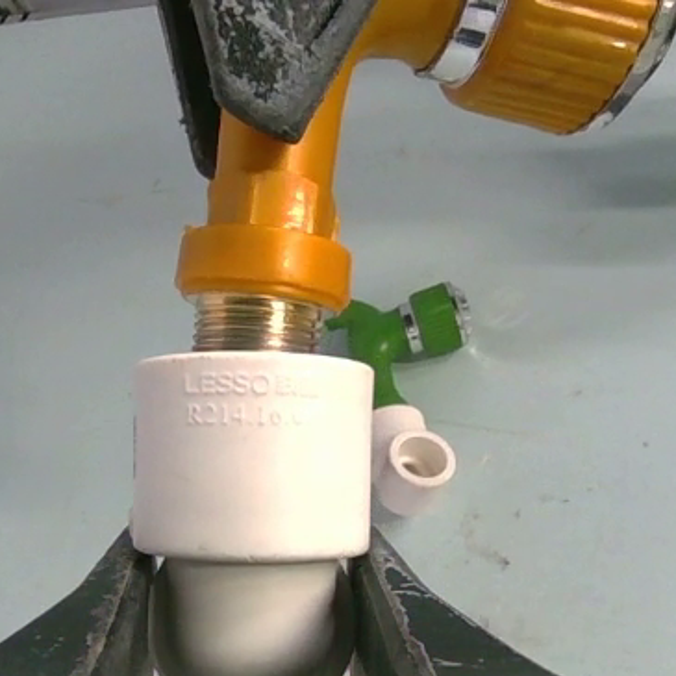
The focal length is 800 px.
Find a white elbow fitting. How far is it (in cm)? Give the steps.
Position in the image: (412, 452)
Edges: (413, 408), (413, 513)
Size in the image = 513 - 408 = 105 px
Real size ≈ 5.6 cm
Distance from the camera = focal length * real size / size in the image = 800 * 5.6 / 105 = 42.7 cm
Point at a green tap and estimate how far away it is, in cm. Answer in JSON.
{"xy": [415, 332], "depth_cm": 44.9}
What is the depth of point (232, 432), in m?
0.110
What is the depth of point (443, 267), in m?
0.501
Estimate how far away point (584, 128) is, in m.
0.141
